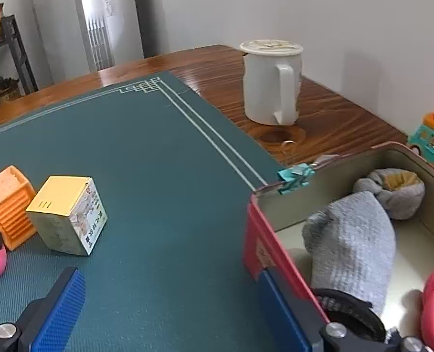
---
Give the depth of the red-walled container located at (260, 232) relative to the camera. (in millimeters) 169 mm.
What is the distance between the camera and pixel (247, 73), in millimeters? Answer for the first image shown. 362 mm.
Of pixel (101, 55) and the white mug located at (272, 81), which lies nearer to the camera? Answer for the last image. The white mug located at (272, 81).
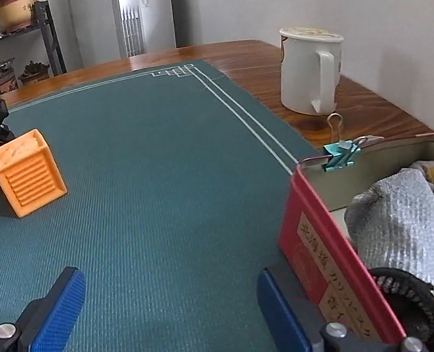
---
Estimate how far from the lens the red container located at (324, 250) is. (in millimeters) 130 mm.
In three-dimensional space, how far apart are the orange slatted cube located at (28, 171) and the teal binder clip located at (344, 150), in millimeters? 238 mm.
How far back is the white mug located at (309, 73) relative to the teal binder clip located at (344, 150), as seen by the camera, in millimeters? 151 mm.
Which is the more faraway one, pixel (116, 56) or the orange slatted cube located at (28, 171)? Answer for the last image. Pixel (116, 56).
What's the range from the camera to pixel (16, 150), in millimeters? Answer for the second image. 213 mm.
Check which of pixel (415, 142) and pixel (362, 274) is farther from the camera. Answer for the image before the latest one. Pixel (415, 142).
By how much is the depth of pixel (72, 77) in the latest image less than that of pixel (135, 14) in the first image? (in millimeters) 645 mm.
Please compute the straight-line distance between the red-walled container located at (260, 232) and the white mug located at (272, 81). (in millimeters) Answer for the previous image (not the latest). 231 mm.
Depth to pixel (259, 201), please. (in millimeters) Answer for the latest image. 226 mm.
